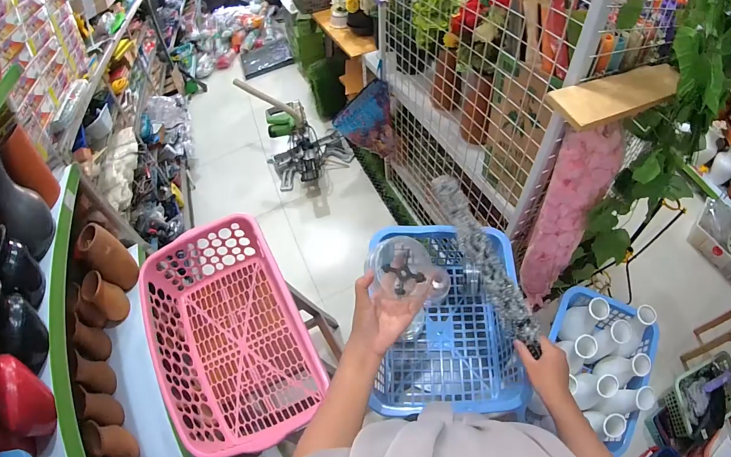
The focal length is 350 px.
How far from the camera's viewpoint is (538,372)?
46.5 centimetres

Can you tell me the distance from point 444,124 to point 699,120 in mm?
753

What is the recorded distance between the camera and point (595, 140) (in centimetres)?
54.2

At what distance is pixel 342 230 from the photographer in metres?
1.810

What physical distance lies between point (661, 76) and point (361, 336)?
740mm

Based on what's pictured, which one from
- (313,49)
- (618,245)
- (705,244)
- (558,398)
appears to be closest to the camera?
(558,398)

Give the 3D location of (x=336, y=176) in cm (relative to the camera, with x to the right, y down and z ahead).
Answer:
(-16.5, -29.0, 196.5)

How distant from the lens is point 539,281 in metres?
0.844

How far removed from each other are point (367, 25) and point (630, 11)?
1.593 metres

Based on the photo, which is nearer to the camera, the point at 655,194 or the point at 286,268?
the point at 655,194

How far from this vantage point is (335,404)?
1.399ft

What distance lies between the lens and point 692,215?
1427mm

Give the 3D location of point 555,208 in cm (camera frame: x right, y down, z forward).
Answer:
(40.1, -3.8, 66.9)

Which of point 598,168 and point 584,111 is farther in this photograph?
point 598,168

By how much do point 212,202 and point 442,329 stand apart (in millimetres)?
1688

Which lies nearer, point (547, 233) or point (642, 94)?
point (642, 94)

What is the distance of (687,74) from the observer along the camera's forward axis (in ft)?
1.145

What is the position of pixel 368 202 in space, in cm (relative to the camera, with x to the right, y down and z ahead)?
(1.7, -14.2, 190.5)

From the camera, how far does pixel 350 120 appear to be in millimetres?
1387

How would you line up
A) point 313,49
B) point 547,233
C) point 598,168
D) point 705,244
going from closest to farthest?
point 598,168 → point 547,233 → point 705,244 → point 313,49

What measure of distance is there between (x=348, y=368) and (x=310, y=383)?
0.845 feet

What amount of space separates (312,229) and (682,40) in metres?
1.710

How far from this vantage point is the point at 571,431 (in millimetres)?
387
